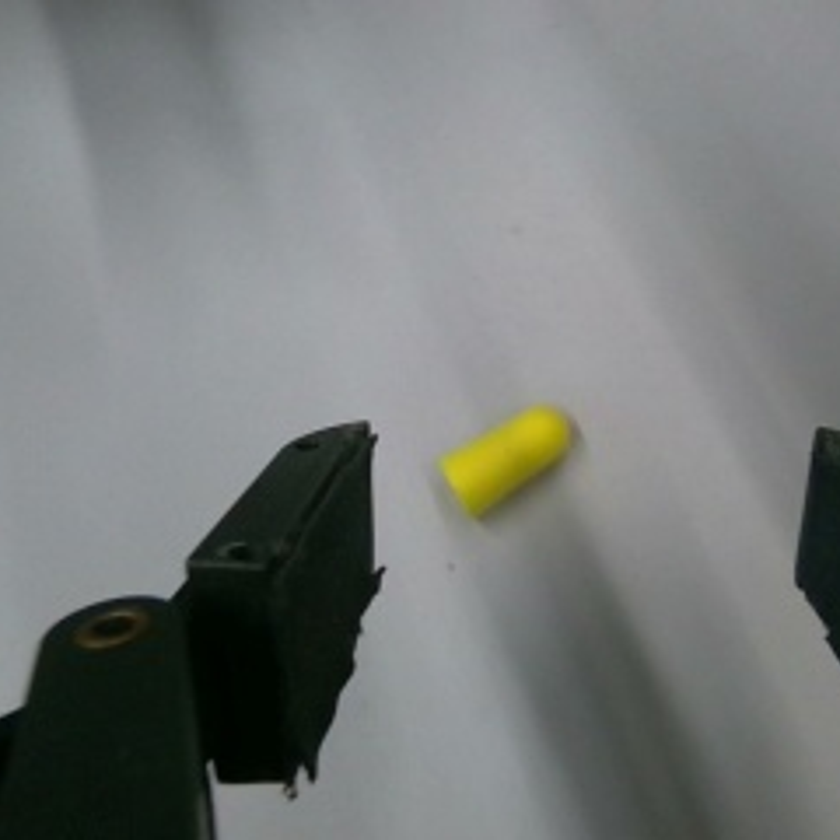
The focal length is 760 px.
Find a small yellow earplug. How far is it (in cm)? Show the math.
Pixel: (512, 453)
Opposite edges: (453, 492), (564, 418)
Apparent size = sqrt((564 - 453)^2 + (492 - 418)^2) = 133 px
True size ≈ 2.4 cm
Distance from the camera = focal length * true size / apparent size = 760 * 2.4 / 133 = 13.7 cm
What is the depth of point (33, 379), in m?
0.171
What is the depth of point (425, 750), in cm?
13.1
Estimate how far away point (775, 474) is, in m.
0.139
